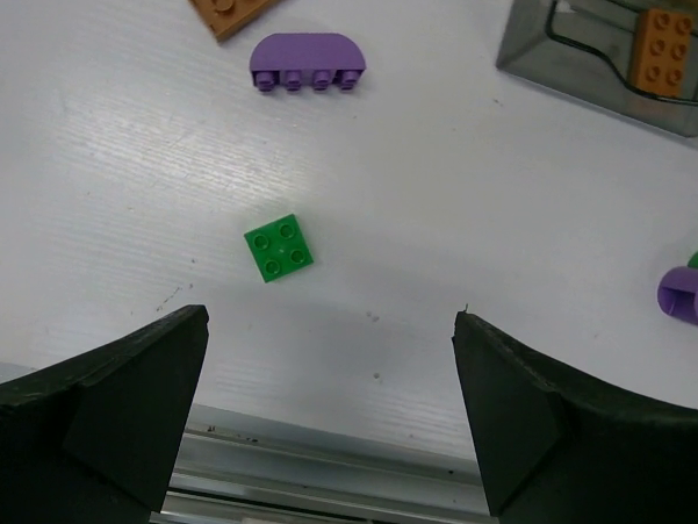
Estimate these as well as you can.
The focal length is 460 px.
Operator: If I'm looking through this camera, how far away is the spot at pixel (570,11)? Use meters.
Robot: 0.296
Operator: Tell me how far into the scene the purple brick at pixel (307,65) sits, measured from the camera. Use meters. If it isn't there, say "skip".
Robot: 0.245
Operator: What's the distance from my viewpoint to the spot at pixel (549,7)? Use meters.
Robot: 0.231
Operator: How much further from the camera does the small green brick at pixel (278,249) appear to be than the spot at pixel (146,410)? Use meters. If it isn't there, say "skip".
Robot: 0.159
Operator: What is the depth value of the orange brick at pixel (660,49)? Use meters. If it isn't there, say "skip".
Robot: 0.294
